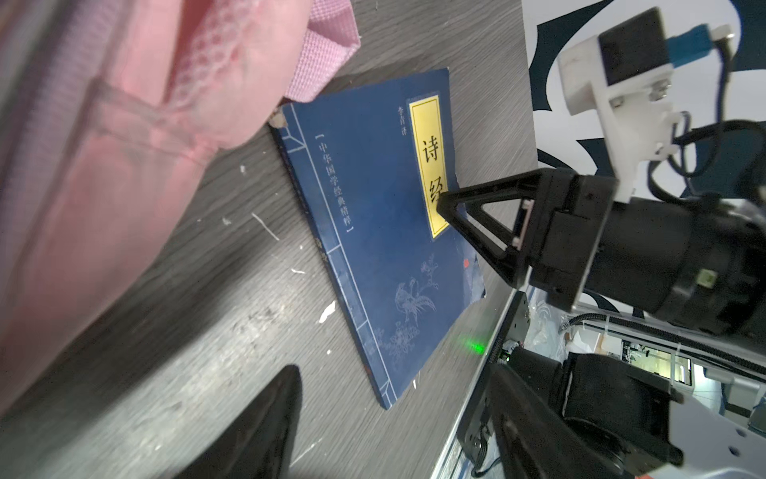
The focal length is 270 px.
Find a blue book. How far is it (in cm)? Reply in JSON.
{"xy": [365, 142], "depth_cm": 14.7}
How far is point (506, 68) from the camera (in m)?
0.30
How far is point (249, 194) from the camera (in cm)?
11.6
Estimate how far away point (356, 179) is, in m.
0.15
